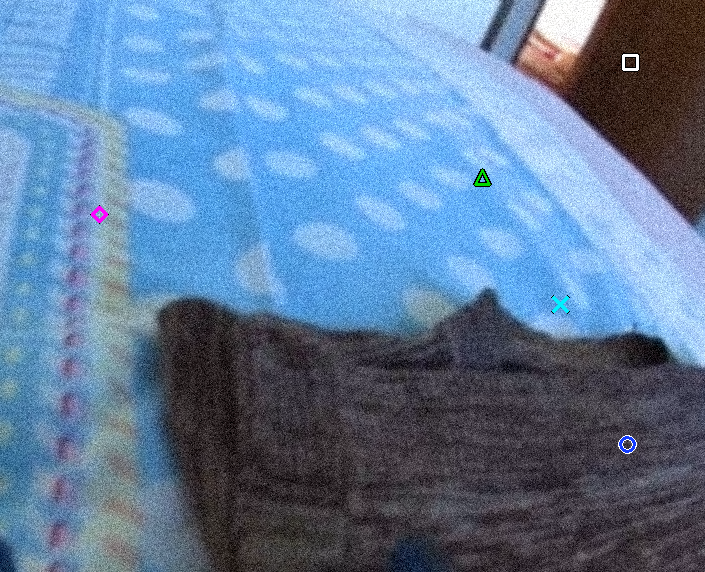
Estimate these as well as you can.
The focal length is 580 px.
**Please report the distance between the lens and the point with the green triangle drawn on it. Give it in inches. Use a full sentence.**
From where the picture was taken, the point with the green triangle drawn on it is about 17.4 in away.

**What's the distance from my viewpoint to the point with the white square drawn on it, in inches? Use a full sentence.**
The camera sees the point with the white square drawn on it at a depth of 97.4 in.

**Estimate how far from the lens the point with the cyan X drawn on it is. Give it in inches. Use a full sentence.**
The distance from the camera to the point with the cyan X drawn on it comes out to 13.2 in.

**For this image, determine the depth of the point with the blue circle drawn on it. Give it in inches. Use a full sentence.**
The picture puts the point with the blue circle drawn on it at a depth of 9.5 in.

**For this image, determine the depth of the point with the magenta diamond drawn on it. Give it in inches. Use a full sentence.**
The point with the magenta diamond drawn on it appears at a camera distance of 8.2 in.

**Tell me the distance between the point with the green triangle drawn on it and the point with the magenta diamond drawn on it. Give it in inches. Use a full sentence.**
The distance separating the point with the green triangle drawn on it and the point with the magenta diamond drawn on it is roughly 12.3 in.

